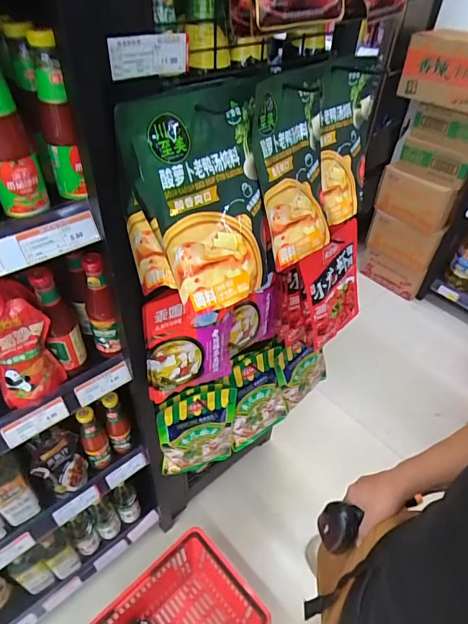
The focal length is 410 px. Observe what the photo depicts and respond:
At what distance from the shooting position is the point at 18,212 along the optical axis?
46.6 centimetres

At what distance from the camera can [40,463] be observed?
758 mm

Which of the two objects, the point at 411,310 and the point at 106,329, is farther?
the point at 411,310

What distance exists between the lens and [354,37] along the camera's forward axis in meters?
0.584

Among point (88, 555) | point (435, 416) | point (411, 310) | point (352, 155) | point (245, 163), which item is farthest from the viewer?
point (411, 310)

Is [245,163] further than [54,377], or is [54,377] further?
[54,377]

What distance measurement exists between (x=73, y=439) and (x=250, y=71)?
27.98 inches

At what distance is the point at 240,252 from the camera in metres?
0.535

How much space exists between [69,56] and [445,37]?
4.653ft

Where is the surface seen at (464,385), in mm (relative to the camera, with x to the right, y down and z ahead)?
(930, 295, 1636)

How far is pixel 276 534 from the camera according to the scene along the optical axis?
1290mm

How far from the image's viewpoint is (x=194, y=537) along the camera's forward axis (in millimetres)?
1063

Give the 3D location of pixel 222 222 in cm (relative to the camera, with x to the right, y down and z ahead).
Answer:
(-1.4, -11.4, 51.8)

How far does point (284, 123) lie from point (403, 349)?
1.460m

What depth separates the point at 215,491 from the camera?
1.318 metres

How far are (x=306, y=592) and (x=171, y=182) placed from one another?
1247mm

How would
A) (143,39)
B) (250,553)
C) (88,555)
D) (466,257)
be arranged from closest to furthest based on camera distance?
(143,39) → (88,555) → (250,553) → (466,257)

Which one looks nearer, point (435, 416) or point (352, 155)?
point (352, 155)

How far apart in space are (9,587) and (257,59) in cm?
122.2

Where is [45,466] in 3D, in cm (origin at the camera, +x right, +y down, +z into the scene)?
(-35.9, 29.3, 77.1)

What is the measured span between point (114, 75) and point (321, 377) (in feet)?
3.145

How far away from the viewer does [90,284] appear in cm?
62.0

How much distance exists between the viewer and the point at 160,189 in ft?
1.524
